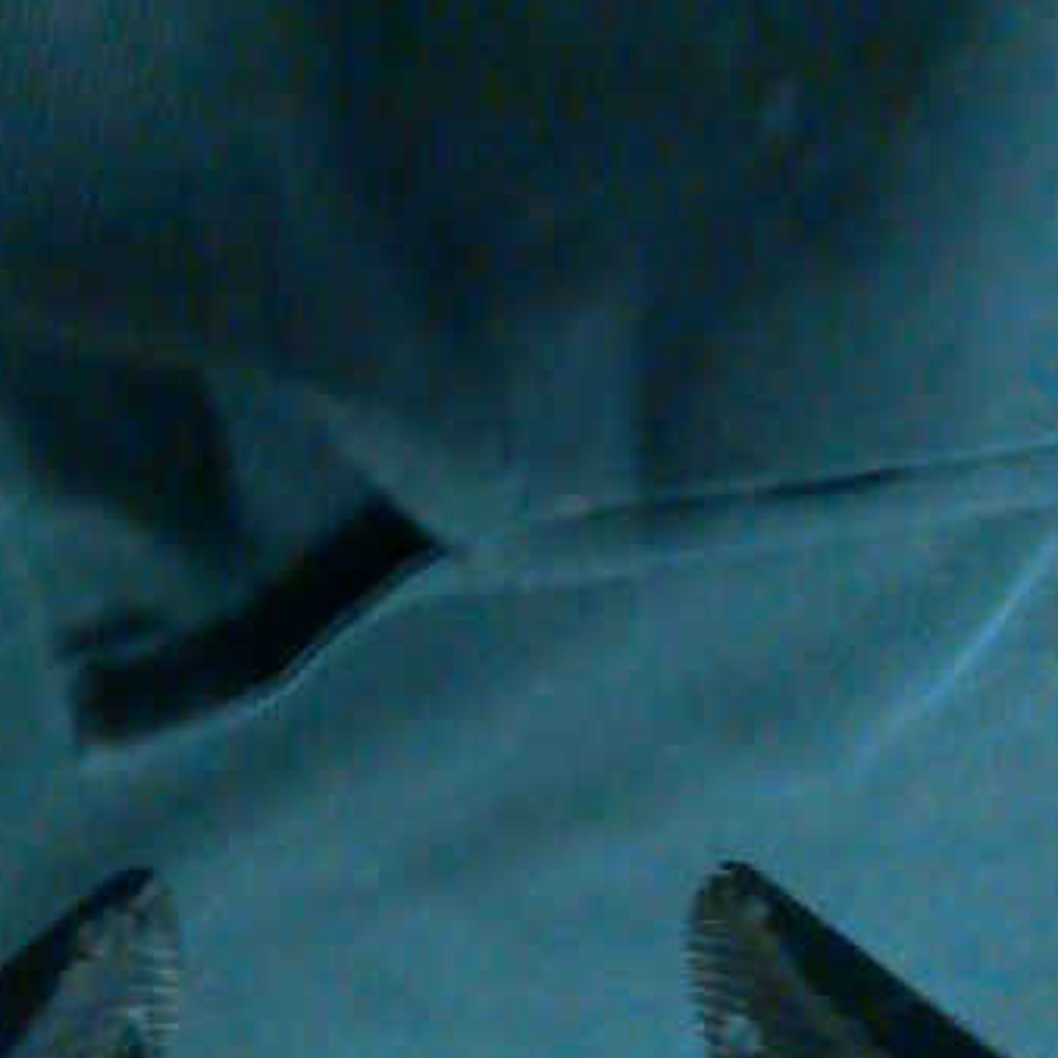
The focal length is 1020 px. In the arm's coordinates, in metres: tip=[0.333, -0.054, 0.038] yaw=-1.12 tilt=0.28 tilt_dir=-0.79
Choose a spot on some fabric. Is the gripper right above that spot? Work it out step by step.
Fabric: at (780, 430)
Where the gripper would land: (338, 678)
Error right in the picture ≈ 0.062 m
Error up in the picture ≈ 0.032 m
Picture right, in the arm's axes = (cos(yaw), sin(yaw)) = (cos(-1.12), sin(-1.12)) = (0.436, -0.900)
Picture up, in the arm's axes = (-sin(yaw), cos(yaw)) = (0.900, 0.436)
Move = error right * picture right + error up * picture up = 0.062 * (0.436, -0.900) + 0.032 * (0.900, 0.436) = (0.056, -0.042) m
New position = tip + move = (0.333, -0.054) + (0.056, -0.042) = (0.389, -0.096) m
Length of the move = sqrt(0.056^2 + (-0.042)^2) = 0.070 m
Lined up (within 0.02 m)? 0.070 >= 0.02, so no
